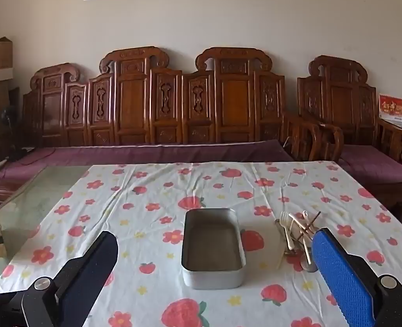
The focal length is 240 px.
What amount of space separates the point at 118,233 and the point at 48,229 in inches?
8.90

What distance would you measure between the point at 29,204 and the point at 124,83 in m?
1.140

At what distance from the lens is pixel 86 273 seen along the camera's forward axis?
8.1cm

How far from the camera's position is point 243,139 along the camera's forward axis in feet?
5.276

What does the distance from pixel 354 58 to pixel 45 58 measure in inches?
98.11

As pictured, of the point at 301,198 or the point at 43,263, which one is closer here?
the point at 43,263

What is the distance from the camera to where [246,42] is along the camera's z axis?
150.7 cm

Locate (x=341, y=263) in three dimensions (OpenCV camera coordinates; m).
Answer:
(0.057, 0.041, 0.080)

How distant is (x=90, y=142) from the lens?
5.421 feet

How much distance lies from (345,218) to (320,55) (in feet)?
4.579

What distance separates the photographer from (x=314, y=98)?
60.74 inches

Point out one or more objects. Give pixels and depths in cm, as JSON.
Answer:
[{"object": "strawberry-print cloth", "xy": [153, 321], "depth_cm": 35.0}, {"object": "grey metal tin", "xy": [213, 254], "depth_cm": 51.0}, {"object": "table", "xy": [20, 211], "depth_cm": 64.8}, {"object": "utensils", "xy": [297, 235], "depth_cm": 55.1}]

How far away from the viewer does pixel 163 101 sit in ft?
5.223

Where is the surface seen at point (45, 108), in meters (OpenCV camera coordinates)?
(-1.286, -0.448, 1.634)

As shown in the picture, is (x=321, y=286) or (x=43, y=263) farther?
(x=43, y=263)

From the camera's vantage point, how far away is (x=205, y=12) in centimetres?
144.1

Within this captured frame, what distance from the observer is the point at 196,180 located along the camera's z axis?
0.856m

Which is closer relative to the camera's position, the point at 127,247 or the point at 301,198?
the point at 127,247
